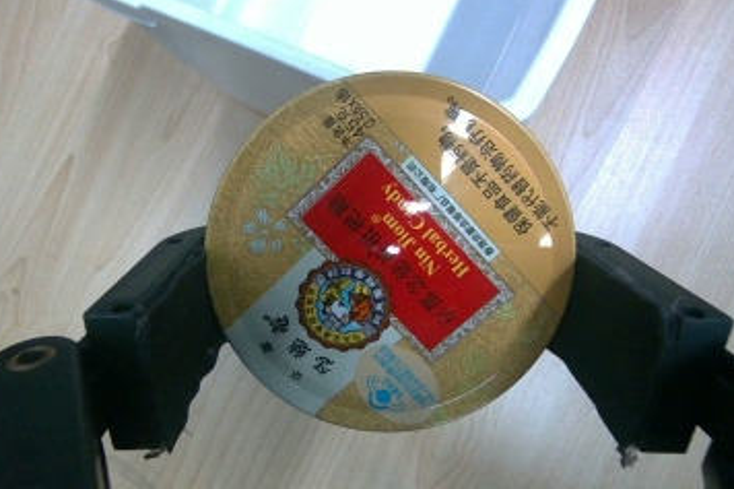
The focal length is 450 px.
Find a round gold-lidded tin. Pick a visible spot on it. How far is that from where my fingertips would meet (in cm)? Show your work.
Where the fingertips would meet: at (378, 271), depth ≈ 11.4 cm
Round gold-lidded tin: at (390, 234), depth ≈ 8.0 cm
Forward = object depth − fingertip depth = 8.0 − 11.4 = -3.4 cm
Right of the fingertips ≈ -0.1 cm
Down from the fingertips ≈ -0.9 cm
Distance = √(forward² + right² + down²) = √((-3.4)² + (-0.1)² + (-0.9)²) = 3.5 cm
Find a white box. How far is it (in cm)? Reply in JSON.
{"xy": [271, 44], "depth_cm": 13.3}
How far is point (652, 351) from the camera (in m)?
0.066
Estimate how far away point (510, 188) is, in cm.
7.9
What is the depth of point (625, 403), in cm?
7.2
